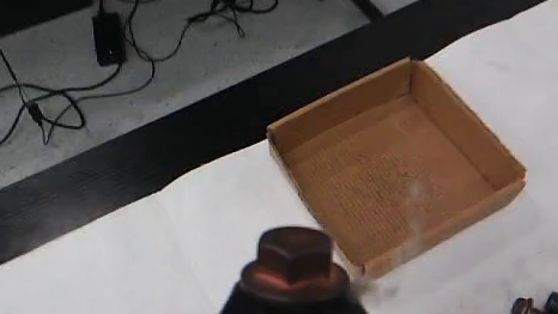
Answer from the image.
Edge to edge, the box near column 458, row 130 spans 16.2 centimetres.
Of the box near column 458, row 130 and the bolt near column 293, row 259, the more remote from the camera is the box.
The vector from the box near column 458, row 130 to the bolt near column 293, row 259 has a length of 44.6 centimetres.
